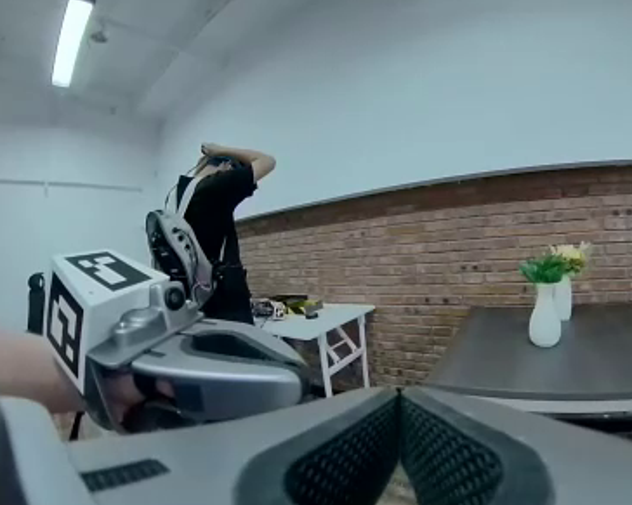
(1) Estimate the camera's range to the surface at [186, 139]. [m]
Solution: 2.935
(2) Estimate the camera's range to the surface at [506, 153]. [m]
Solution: 0.933
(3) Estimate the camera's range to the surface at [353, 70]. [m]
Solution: 1.476
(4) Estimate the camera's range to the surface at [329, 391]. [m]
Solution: 1.214
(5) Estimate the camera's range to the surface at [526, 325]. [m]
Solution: 0.765
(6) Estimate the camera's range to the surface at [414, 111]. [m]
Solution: 1.227
